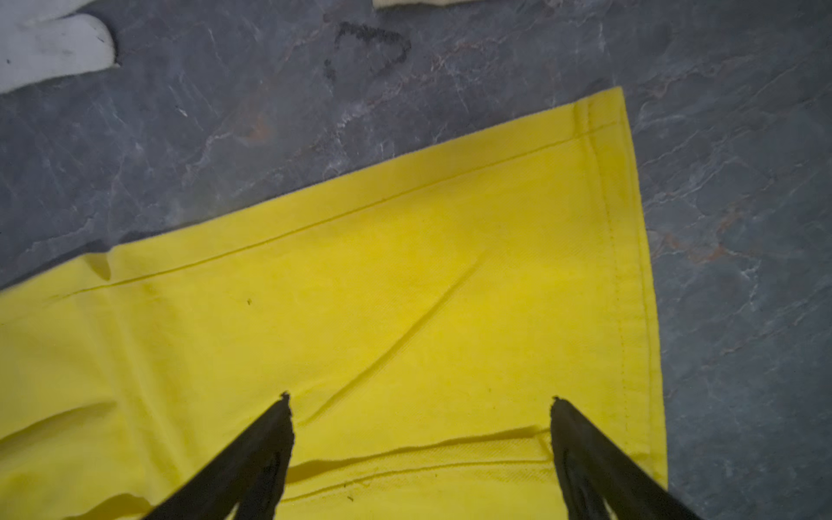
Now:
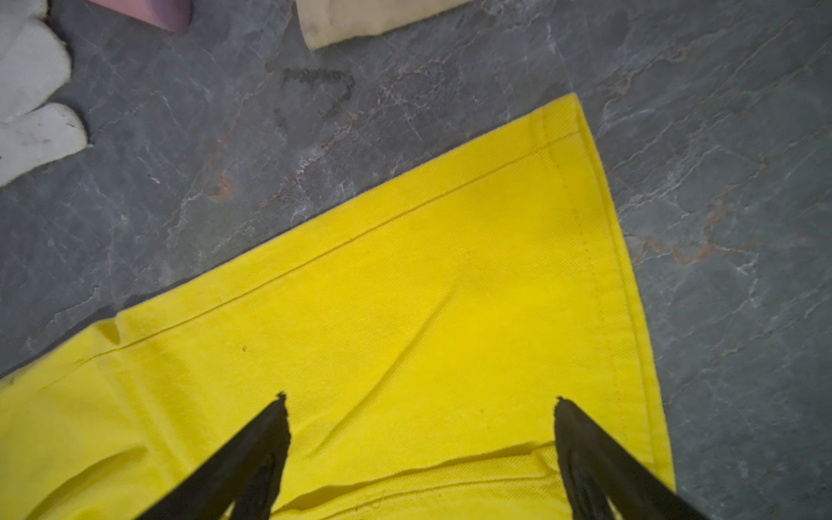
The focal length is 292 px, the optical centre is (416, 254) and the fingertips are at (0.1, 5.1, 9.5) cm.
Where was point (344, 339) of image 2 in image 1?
[359, 302]
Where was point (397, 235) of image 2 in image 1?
[431, 201]
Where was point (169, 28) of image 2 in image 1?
out of view
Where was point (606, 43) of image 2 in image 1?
[649, 50]
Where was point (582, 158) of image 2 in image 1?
[619, 149]
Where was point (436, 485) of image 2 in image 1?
[433, 465]
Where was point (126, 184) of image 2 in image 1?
[149, 112]
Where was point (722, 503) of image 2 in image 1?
[706, 501]
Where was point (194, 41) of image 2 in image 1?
out of view
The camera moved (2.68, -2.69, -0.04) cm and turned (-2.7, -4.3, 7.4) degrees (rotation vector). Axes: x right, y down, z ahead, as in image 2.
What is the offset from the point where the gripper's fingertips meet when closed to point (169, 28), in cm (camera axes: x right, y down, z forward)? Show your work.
Same point in image 1: out of view, so can't triangulate
Depth: about 15.4 cm
Right of the camera: about -13.1 cm
Down from the camera: about -11.1 cm
Offset = (right, down, depth) - fingertips = (-13.1, -11.1, 15.4) - (0.1, 5.1, 9.5) = (-13.2, -16.2, 5.9) cm
Between the fingers? no
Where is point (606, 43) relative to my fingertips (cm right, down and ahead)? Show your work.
Same point in image 1: (649, 50)
Lens distortion: small
With the camera's turn undone = (649, 50) rotated by (2.7, 4.3, -7.4) degrees = (664, -19)
Disparity in y = -19 - 43 = -62 px
Pixels from centre = -19 - 254 = -273 px
Depth = (focal length * move down - pixels from centre * move ahead) / disparity = (292 * (-2.69) - (-273) * (-0.04)) / (-62) = (-785.48 - 10.92) / (-62) = -796.4 / (-62) = 12.8 cm
Right of the camera: about 8.3 cm
Down from the camera: about -8.7 cm
Offset = (right, down, depth) - fingertips = (8.3, -8.7, 12.8) - (0.1, 5.1, 9.5) = (8.2, -13.8, 3.3) cm
Between the fingers? no
